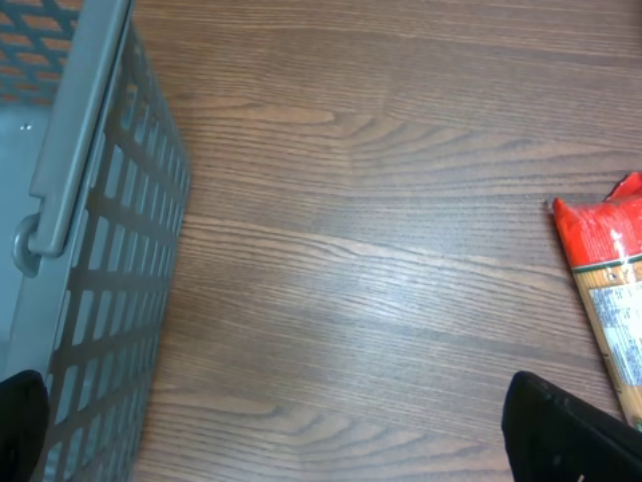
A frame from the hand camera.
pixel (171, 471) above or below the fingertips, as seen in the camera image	below
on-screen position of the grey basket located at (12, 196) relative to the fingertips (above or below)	above
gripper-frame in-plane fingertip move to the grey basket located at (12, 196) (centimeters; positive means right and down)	-26.1, 7.9
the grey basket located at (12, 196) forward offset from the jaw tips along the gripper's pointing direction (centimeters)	34.4
